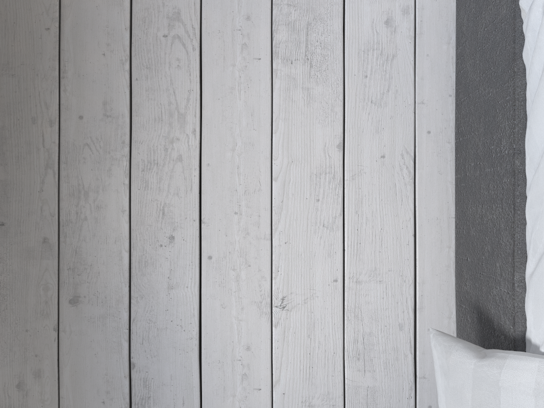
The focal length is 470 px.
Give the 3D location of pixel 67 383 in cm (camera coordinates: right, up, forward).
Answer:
(-50, -44, 114)

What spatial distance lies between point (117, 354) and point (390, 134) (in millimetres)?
852

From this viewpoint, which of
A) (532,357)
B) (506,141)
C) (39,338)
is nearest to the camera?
(532,357)

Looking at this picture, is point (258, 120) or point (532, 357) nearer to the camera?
point (532, 357)

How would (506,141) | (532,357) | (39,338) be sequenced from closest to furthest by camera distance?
(532,357)
(506,141)
(39,338)

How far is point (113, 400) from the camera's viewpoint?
1.14 metres

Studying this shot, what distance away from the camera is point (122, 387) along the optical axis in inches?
44.9

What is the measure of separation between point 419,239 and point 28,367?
1.00 m

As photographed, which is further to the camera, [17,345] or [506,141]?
[17,345]

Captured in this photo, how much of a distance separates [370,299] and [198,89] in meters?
0.66

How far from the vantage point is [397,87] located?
115 cm

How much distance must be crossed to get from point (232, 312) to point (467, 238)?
22.3 inches

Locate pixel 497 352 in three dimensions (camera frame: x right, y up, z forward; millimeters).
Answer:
(376, -250, 785)

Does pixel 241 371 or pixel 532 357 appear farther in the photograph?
pixel 241 371

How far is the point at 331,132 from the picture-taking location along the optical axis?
114 cm

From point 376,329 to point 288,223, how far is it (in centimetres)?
33

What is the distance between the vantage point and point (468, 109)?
40.6 inches

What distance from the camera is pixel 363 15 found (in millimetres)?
1145

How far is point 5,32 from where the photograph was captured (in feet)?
3.76

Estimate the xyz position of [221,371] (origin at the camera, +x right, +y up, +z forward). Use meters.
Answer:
(-0.12, -0.41, 1.14)

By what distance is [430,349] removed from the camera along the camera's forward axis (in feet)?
3.75

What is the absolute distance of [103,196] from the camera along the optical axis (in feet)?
3.75

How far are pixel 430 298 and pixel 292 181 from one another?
437 mm
